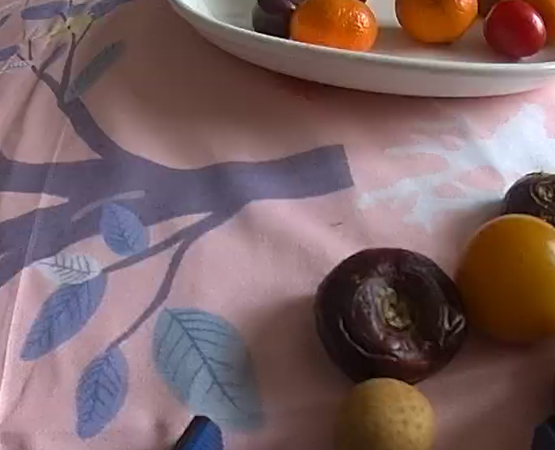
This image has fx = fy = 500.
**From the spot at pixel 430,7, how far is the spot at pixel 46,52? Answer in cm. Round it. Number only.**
23

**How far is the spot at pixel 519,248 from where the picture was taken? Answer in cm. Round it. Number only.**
12

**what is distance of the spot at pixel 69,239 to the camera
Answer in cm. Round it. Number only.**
17

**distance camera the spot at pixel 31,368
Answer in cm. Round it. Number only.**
14

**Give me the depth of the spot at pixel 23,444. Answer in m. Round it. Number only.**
0.12

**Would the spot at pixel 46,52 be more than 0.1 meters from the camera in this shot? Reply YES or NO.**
YES

